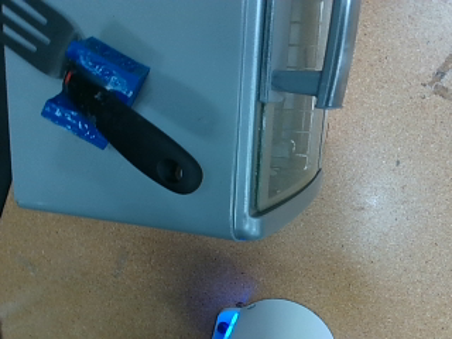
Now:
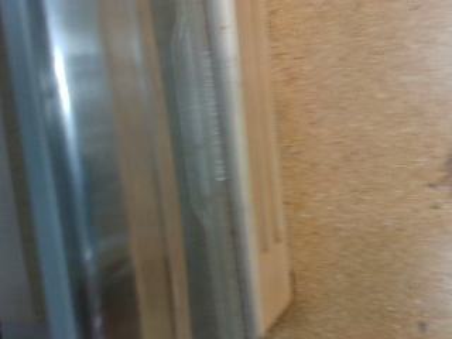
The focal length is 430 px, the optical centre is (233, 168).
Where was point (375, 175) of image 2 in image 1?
[393, 74]
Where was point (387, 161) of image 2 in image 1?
[403, 66]
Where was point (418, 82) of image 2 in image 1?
[433, 23]
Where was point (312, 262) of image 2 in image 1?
[342, 119]
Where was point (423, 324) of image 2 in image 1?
[396, 161]
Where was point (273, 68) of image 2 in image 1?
out of view
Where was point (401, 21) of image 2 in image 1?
out of view
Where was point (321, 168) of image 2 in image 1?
[363, 64]
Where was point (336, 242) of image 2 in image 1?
[360, 110]
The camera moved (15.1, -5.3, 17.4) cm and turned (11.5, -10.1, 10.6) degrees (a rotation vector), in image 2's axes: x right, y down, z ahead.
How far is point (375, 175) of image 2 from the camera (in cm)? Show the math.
In image 1: (393, 74)
Lens distortion: small
Without the rotation = (393, 74) rotated by (-11.5, 10.1, -10.6) degrees = (466, 121)
Disparity in x = 466 - 375 = 91 px
Pixels from centre = 466 - 233 = 233 px
Depth = (focal length · move right - pixels from centre · move ahead) / disparity = (430 · 15.1 - 233 · 17.4) / 91 = (6493 - 4054.2) / 91 = 2438.8 / 91 = 26.8 cm
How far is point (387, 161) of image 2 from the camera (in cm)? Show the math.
In image 1: (403, 66)
Lens distortion: small
Without the rotation = (403, 66) rotated by (-11.5, 10.1, -10.6) degrees = (474, 111)
Disparity in x = 474 - 387 = 87 px
Pixels from centre = 474 - 233 = 241 px
Depth = (focal length · move right - pixels from centre · move ahead) / disparity = (430 · 15.1 - 241 · 17.4) / 87 = (6493 - 4193.4) / 87 = 2299.6 / 87 = 26.4 cm
